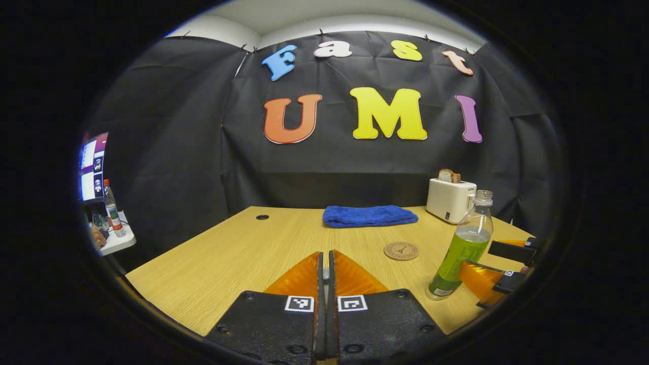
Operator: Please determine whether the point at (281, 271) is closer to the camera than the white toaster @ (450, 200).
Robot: Yes.
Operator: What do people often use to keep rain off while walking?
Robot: An umbrella
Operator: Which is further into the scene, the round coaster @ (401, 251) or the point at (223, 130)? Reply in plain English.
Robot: The point at (223, 130) is the more distant one.
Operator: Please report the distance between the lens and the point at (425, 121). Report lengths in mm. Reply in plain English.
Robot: 567 mm or so.
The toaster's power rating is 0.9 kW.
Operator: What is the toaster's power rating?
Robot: The toaster's power rating is 0.9 kW.
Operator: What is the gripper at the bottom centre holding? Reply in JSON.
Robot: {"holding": null}
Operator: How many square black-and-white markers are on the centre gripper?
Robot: There are two markers on the centre gripper.
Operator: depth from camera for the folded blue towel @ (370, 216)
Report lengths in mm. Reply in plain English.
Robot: I'd estimate 541 mm.
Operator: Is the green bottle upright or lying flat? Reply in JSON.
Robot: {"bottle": "upright"}
